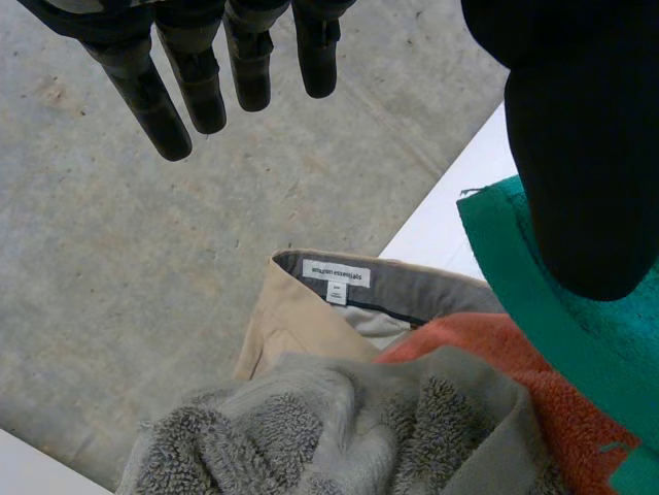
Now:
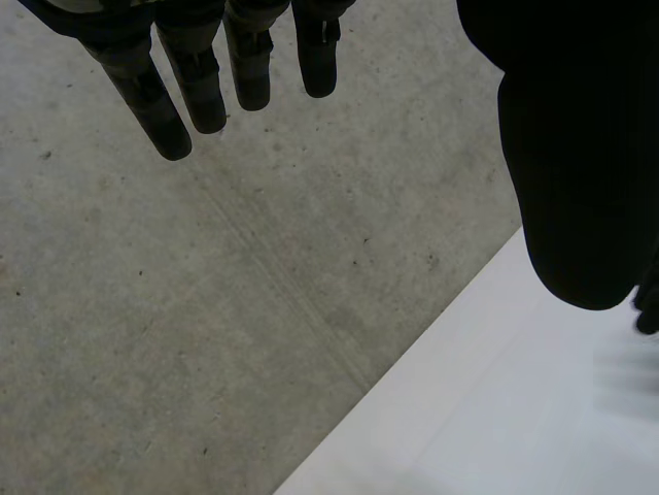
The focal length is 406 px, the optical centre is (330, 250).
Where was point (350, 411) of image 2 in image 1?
[425, 199]
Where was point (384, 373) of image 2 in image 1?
[456, 158]
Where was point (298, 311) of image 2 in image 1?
[356, 102]
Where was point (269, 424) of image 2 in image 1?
[345, 216]
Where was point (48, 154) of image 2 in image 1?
out of view
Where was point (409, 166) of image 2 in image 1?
out of view
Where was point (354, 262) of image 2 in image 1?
[409, 42]
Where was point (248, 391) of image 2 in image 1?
[320, 186]
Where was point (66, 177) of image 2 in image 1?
out of view
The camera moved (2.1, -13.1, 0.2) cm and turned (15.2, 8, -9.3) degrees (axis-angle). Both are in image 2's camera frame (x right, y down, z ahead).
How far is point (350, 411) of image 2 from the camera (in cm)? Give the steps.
In image 1: (425, 199)
Lens distortion: small
Corrected for the turn = (425, 199) rotated by (-15.2, -8, 9.3) degrees = (365, 318)
Parallax in y = 318 - 411 = -93 px
Pixels from centre = 318 - 250 = 68 px
Depth = (focal length * move down - pixels from centre * move ahead) / parallax = (406 * (-13.1) - 68 * 0.2) / (-93) = (-5318.6 - 13.6) / (-93) = -5332.2 / (-93) = 57.3 cm
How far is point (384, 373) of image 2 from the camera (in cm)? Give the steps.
In image 1: (456, 158)
Lens distortion: small
Corrected for the turn = (456, 158) rotated by (-15.2, -8, 9.3) degrees = (398, 284)
Parallax in y = 284 - 373 = -89 px
Pixels from centre = 284 - 250 = 34 px
Depth = (focal length * move down - pixels from centre * move ahead) / parallax = (406 * (-13.1) - 34 * 0.2) / (-89) = (-5318.6 - 6.8) / (-89) = -5325.4 / (-89) = 59.8 cm
